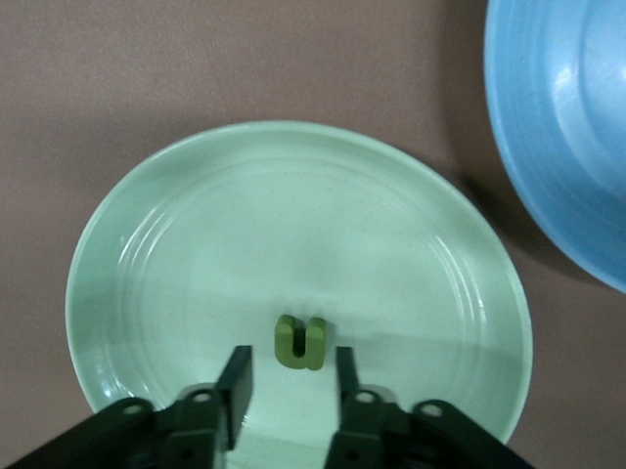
Operator: Figure out the three-component gripper-frame offset to the blue plate @ 555,53. [centimeters] Answer in JSON. Positive means left and down and forward.
Robot: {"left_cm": -9.6, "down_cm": -13.1, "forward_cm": -1.8}
Operator: Quick one: in the hand's frame, is the green plate @ 250,224 up or down from the tool line, and how far in centimeters? Answer in JSON. Positive means down.
Robot: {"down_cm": -6.8}
Operator: How far should the end effector advance along its axis to be level with the green plate @ 250,224 in centimeters? Answer in JSON.
Robot: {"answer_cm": 1.0}
Operator: Check whether the green plate @ 250,224 lies right of the TCP. Answer in JSON.
Robot: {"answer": false}
